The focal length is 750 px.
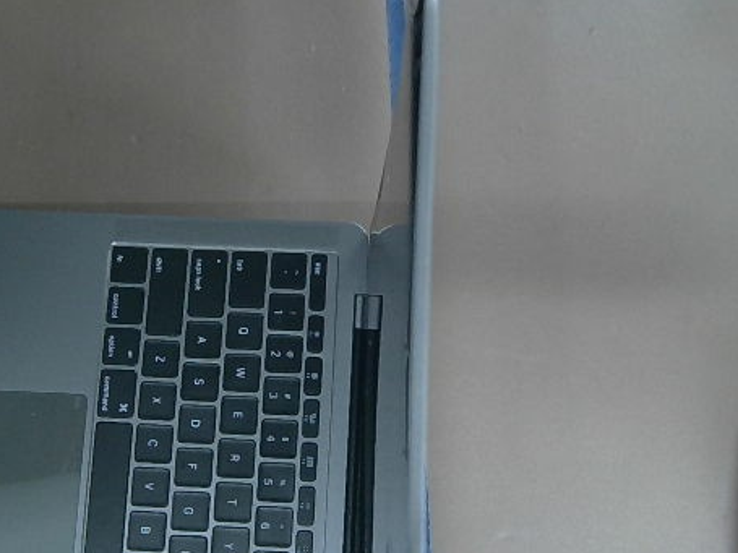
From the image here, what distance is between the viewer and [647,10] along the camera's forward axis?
43.4 centimetres

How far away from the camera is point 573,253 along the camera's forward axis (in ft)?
1.324

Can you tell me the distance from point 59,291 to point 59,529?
0.364 feet

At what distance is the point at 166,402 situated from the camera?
351mm

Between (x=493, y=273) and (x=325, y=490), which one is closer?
(x=325, y=490)

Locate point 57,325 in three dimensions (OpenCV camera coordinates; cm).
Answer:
(-14.8, 2.3, 35.5)

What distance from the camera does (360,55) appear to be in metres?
0.405

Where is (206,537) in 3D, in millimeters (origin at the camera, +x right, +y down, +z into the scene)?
(-75, 121, 343)

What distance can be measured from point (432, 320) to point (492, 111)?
0.389ft

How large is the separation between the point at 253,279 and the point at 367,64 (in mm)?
131

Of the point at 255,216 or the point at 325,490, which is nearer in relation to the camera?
the point at 325,490

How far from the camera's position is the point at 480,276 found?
394 mm

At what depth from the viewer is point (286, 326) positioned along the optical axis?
14.35 inches

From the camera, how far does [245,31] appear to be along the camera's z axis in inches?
15.65

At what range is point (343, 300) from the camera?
1.219 feet

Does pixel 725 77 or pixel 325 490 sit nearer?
pixel 325 490

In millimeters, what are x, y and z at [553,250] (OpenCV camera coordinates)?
(98, -14, 402)

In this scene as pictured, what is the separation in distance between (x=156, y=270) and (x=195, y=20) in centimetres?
13.3

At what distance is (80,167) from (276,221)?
0.100 m

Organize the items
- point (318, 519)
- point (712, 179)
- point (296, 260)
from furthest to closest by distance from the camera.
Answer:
1. point (712, 179)
2. point (296, 260)
3. point (318, 519)

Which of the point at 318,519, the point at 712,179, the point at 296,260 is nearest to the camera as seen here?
the point at 318,519

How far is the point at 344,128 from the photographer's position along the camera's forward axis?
0.396 metres

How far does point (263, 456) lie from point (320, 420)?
31 millimetres
